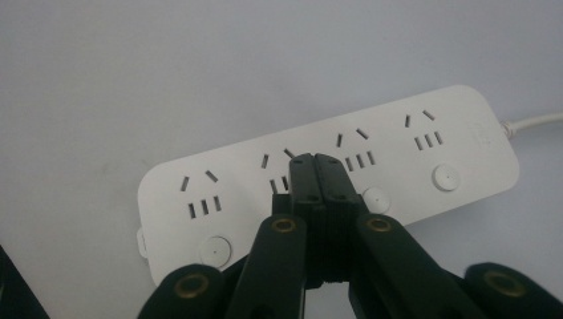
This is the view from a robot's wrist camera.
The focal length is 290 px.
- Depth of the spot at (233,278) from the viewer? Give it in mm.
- It's 64 millimeters away.
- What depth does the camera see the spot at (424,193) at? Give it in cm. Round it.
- Around 15 centimeters.
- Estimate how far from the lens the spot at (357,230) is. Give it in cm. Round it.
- Close to 7 centimeters.
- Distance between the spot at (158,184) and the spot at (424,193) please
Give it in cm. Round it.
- 14 centimeters or so.
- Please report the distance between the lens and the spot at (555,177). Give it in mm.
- About 191 millimeters from the camera.
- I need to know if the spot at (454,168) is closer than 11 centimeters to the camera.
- No.
